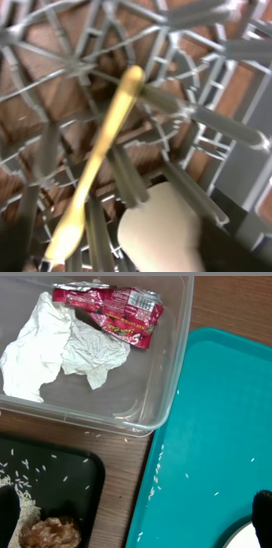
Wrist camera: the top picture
<question>Estimate how far from the lens the point at x=167, y=35 is.</question>
<answer>0.190 metres from the camera.</answer>
<question>What distance separates the spoon at pixel x=96, y=162 from the point at x=32, y=110?</question>
<answer>Approximately 0.064 metres.</answer>
<question>How far from the camera would you say the white cup at pixel x=158, y=229 is?</question>
<answer>It's about 0.176 metres away.</answer>
<question>is the point at x=116, y=219 closer than 0.09 metres to the camera</question>
<answer>no</answer>
<question>is the point at x=263, y=131 more distant from the lens than the point at x=197, y=214</question>
<answer>yes</answer>
<question>Not the pixel distance, the real one: how far is the white cup at pixel x=158, y=229 from the point at x=197, y=214?</question>
<answer>My estimate is 0.030 metres.</answer>
<question>Estimate the distance from the camera to the spoon at pixel x=96, y=162.</question>
<answer>0.183 metres or so.</answer>
